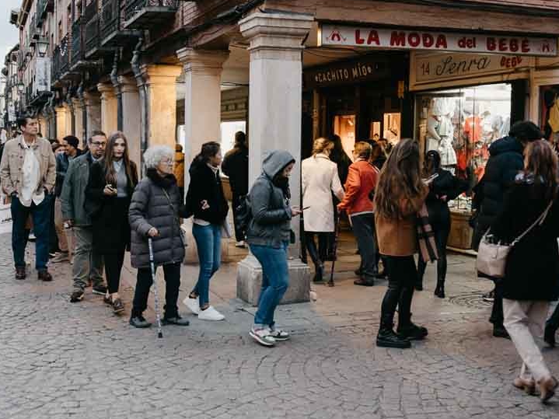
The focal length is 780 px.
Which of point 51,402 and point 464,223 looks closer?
point 51,402

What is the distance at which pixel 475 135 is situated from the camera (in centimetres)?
1164

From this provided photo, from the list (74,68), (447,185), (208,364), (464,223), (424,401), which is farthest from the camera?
(74,68)

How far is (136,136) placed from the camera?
56.0ft

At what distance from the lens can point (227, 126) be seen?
21.8 metres

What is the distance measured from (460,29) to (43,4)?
29.0 metres

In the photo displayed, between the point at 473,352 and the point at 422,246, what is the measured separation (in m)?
0.98

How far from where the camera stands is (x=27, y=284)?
9736 mm

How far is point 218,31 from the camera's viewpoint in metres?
10.1

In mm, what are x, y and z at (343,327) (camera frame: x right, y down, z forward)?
(608, 1111, 7409)

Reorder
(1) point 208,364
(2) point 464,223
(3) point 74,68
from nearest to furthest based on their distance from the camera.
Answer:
(1) point 208,364
(2) point 464,223
(3) point 74,68

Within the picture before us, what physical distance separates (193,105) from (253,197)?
16.0 feet

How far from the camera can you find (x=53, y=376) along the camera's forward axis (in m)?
6.01

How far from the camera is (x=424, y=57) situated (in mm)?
12550

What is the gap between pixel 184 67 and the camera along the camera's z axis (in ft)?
38.0

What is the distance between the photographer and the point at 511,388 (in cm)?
555

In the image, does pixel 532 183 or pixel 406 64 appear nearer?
pixel 532 183

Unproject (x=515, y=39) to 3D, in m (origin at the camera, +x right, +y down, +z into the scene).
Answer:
(3.04, -2.19, 9.74)

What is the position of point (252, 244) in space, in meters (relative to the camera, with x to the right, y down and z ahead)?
(-0.24, 0.31, 6.98)

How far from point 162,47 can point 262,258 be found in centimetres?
750

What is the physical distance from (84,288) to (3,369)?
2628 mm

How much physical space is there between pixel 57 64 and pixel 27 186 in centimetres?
1909
